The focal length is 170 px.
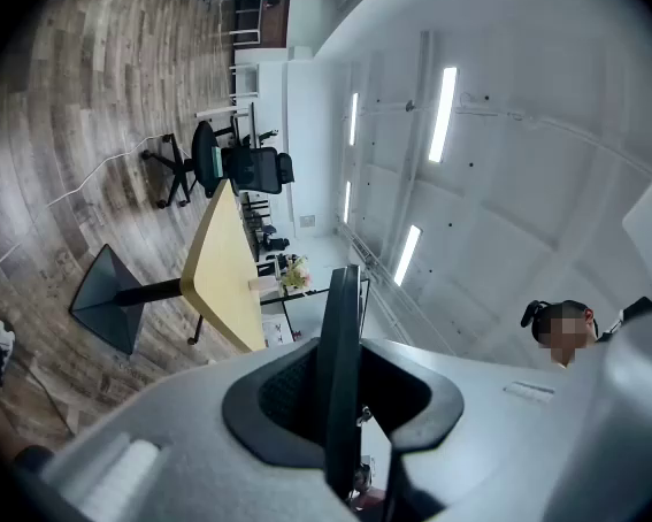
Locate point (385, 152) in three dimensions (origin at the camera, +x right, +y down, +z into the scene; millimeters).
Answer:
(1483, -2779, 3814)

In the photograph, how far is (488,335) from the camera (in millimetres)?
2072

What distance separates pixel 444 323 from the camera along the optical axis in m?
2.993

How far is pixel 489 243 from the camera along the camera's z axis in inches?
77.94

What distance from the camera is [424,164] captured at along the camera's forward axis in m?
2.859

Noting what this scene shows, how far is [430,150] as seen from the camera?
8.172 ft

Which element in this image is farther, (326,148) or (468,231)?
(326,148)

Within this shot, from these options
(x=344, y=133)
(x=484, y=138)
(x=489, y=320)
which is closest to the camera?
(x=484, y=138)

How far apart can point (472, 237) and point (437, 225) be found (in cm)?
75.3

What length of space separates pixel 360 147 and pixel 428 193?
2450 millimetres

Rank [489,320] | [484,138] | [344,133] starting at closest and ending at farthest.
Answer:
[484,138], [489,320], [344,133]

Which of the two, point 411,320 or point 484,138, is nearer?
point 484,138

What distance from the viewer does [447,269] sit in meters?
2.819

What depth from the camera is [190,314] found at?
1277 mm

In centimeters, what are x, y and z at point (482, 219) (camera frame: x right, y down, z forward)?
(237.9, -64.0, 202.3)

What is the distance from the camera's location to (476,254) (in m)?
2.213

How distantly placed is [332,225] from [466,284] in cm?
479.3

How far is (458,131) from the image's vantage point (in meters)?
1.957

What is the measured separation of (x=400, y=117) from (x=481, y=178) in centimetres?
231.5

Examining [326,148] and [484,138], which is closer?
[484,138]

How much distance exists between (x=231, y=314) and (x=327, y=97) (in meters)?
5.434

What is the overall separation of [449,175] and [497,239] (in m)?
1.383

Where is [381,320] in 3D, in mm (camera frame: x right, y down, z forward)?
(1314, 1442, 3945)
